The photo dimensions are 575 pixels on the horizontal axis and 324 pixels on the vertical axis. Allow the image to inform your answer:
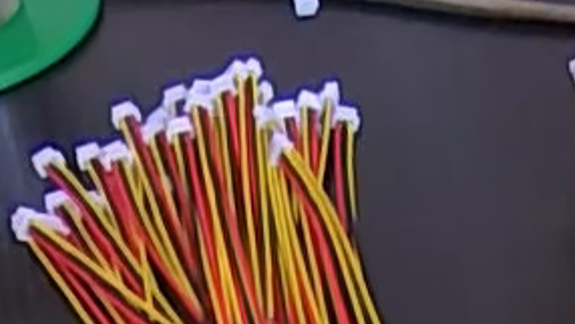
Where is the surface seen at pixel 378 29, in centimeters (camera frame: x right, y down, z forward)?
(2.2, -3.1, 28.4)

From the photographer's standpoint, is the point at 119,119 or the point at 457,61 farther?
the point at 457,61

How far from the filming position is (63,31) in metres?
0.311

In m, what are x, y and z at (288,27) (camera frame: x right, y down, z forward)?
(0.000, -0.032, 0.292)

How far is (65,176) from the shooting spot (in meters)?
0.239

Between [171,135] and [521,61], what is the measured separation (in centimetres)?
8.8

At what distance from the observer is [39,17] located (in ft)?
1.016

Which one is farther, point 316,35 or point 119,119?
point 316,35

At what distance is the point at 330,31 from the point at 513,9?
4.8cm

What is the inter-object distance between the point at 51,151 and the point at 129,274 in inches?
1.56

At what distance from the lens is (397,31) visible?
283 millimetres

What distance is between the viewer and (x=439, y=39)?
28.1 centimetres

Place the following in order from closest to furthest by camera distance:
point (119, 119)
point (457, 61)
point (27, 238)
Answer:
1. point (27, 238)
2. point (119, 119)
3. point (457, 61)

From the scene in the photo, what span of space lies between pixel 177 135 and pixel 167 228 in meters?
0.025

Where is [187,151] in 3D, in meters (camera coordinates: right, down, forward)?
(-0.019, -0.002, 0.234)

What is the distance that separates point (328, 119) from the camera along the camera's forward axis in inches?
9.40

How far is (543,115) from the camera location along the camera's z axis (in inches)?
11.66

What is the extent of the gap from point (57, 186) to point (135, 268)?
3.3cm

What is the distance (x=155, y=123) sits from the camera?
0.804 ft

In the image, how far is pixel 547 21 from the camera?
26.3 cm

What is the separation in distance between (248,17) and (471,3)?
0.189 ft

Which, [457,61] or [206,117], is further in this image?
[457,61]

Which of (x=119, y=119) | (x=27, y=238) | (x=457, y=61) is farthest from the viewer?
(x=457, y=61)
